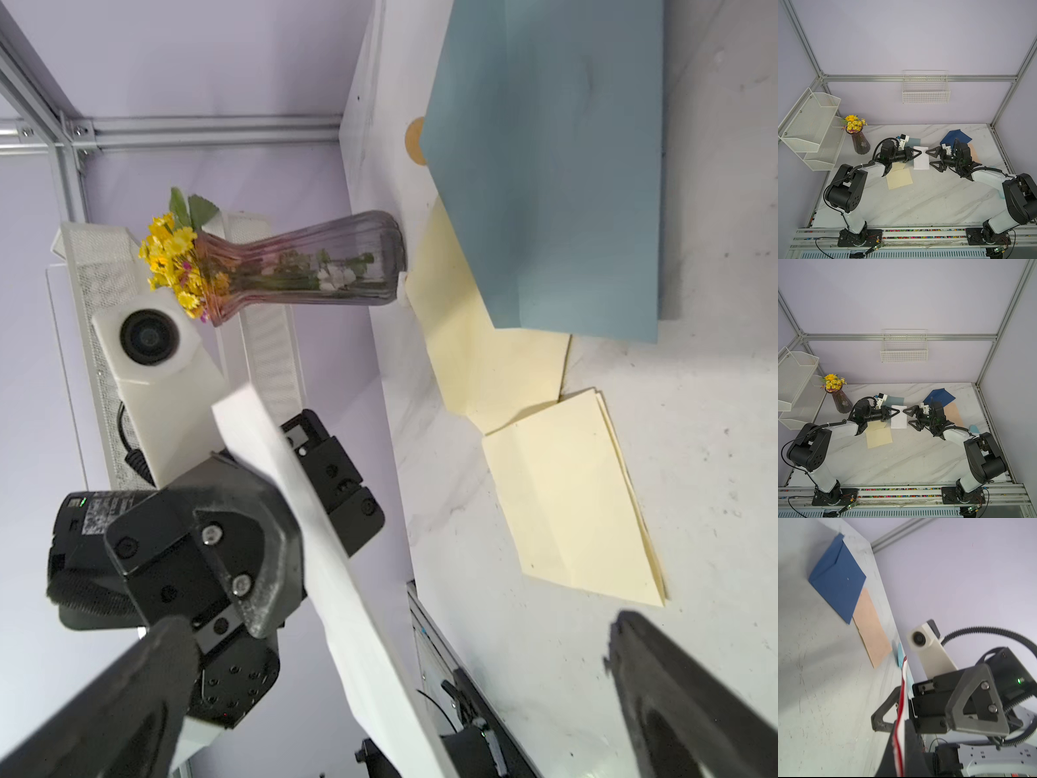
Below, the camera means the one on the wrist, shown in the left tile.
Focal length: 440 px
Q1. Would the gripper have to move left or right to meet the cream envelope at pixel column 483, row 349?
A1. right

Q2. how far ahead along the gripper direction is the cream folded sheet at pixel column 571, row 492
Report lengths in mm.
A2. approximately 154 millimeters

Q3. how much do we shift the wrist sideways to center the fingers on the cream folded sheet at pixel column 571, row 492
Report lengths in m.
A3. 0.106 meters to the right

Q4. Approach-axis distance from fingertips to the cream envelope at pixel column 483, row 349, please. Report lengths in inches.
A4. approximately 10.6 inches

